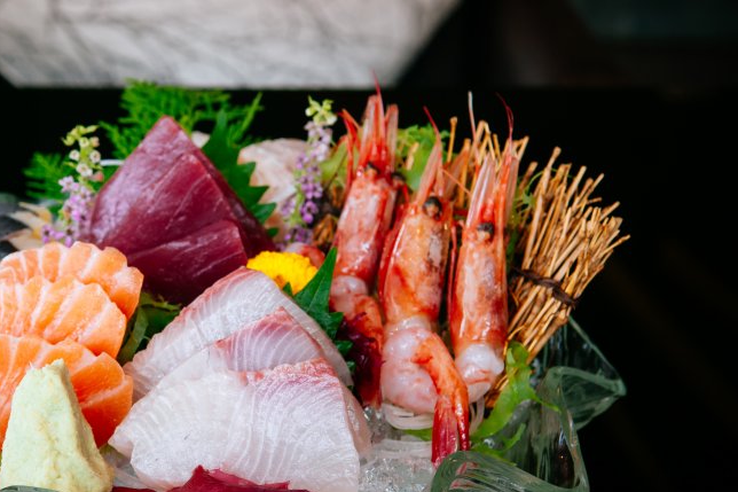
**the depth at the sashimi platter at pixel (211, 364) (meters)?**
Around 0.409 meters.

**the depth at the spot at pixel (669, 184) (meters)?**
Around 0.632 meters.

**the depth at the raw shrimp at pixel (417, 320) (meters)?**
Around 0.455 meters.

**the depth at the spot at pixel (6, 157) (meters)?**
Around 0.644 meters.

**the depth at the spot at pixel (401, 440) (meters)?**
Around 0.436 meters.

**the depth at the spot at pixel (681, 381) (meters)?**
Around 0.509 meters.

